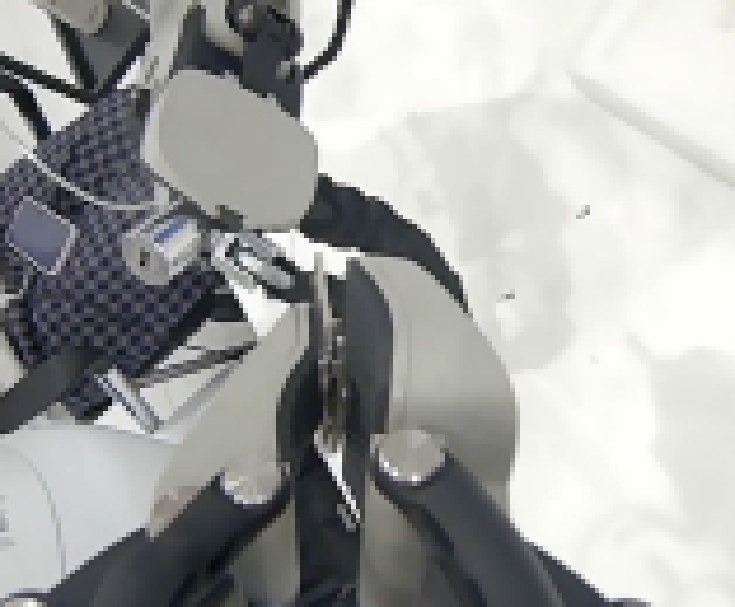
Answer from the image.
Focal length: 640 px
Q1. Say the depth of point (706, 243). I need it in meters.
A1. The depth is 0.419 m.

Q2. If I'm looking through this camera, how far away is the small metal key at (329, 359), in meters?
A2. That's 0.116 m.

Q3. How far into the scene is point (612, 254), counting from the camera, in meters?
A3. Roughly 0.449 m.

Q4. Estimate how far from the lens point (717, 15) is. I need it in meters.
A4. Somewhere near 0.403 m.

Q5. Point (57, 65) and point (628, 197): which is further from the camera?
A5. Point (57, 65) is the more distant one.

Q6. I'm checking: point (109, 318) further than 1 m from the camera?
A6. No.

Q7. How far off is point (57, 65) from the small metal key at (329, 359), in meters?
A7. Close to 2.358 m.

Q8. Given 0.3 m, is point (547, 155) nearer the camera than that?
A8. No.

